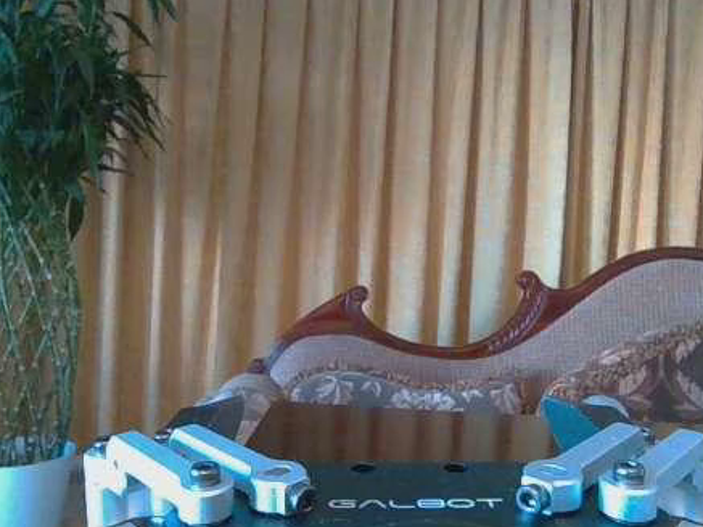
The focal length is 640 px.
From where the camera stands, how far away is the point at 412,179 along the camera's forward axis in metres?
2.598

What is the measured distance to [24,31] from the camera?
6.022ft

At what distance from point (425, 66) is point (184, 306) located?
1.404 metres

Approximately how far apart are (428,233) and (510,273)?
1.218 feet

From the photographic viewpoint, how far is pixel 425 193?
2.593m

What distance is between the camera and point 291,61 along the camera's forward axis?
2.603m

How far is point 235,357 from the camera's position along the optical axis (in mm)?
2652

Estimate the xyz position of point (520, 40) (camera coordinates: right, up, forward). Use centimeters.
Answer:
(69.1, 91.4, 256.7)

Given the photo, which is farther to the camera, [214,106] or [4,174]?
[214,106]

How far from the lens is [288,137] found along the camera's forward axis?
261.3cm

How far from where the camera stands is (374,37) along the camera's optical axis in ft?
8.499

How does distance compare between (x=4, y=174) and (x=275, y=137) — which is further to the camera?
(x=275, y=137)

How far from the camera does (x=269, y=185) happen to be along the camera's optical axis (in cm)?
262.3

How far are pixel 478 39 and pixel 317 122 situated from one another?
0.747 m

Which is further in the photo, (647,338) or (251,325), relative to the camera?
(251,325)

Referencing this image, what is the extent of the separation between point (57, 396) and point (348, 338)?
0.975 metres

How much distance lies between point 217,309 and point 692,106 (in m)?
2.151

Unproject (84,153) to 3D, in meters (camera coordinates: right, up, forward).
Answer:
(-0.813, 0.337, 1.937)

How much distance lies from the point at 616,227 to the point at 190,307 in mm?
1817

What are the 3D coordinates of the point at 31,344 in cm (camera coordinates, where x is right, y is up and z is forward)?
(-100.2, -25.3, 199.4)

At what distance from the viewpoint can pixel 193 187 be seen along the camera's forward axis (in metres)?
2.631
